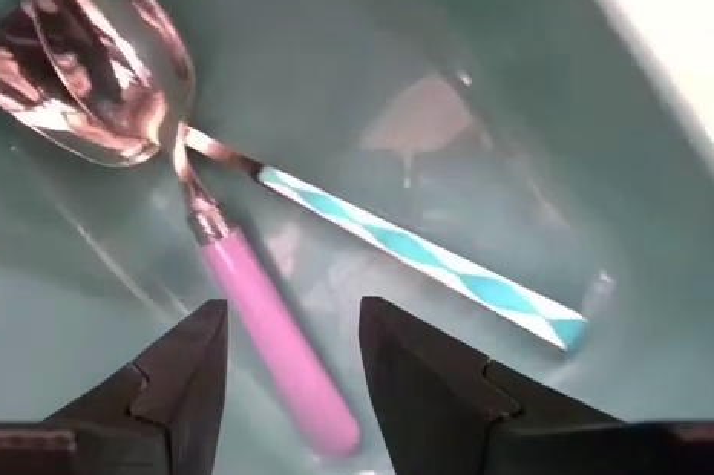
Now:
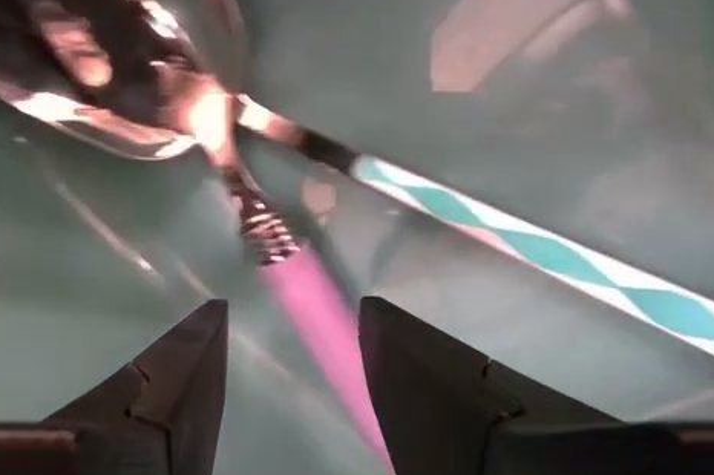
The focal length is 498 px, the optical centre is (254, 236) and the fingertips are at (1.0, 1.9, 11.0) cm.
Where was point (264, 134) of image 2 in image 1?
[202, 153]
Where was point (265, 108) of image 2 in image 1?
[204, 134]
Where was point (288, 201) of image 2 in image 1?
[220, 199]
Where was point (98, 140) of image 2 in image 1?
[76, 149]
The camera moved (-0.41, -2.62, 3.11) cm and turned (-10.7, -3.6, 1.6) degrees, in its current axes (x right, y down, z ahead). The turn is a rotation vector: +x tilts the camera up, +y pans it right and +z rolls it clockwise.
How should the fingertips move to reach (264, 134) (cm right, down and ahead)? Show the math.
In image 1: (202, 153)
Lens distortion: small
With the camera's turn undone = (202, 153) rotated by (10.7, 3.6, -1.6) degrees = (228, 55)
Disparity in y = 55 − 134 = -79 px
Pixels from centre = 55 − 236 = -181 px
Depth = (focal length × move down − pixels from centre × move ahead) / disparity = (498 × (-2.62) − (-181) × 3.11) / (-79) = (-1304.76 − (-562.91)) / (-79) = -741.85 / (-79) = 9.4 cm
Right of the camera = (x − centre x) × depth / focal length = (264 − 254) × 9.4 / 498 = 0.2 cm
Down from the camera = (y − centre y) × depth / focal length = (134 − 236) × 9.4 / 498 = -1.9 cm
From the fingertips = (right, down, depth) − fingertips = (0.2, -1.9, 9.4) − (1.0, 1.9, 11.0) = (-0.8, -3.8, -1.6) cm
Between the fingers? no
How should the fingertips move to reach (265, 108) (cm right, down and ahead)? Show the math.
In image 1: (204, 134)
Lens distortion: small
With the camera's turn undone = (204, 134) rotated by (10.7, 3.6, -1.6) degrees = (229, 34)
Disparity in y = 34 − 108 = -74 px
Pixels from centre = 34 − 236 = -202 px
Depth = (focal length × move down − pixels from centre × move ahead) / disparity = (498 × (-2.62) − (-202) × 3.11) / (-74) = (-1304.76 − (-628.22)) / (-74) = -676.54 / (-74) = 9.1 cm
Right of the camera = (x − centre x) × depth / focal length = (265 − 254) × 9.1 / 498 = 0.2 cm
Down from the camera = (y − centre y) × depth / focal length = (108 − 236) × 9.1 / 498 = -2.3 cm
From the fingertips = (right, down, depth) − fingertips = (0.2, -2.3, 9.1) − (1.0, 1.9, 11.0) = (-0.8, -4.2, -1.9) cm
Between the fingers? no
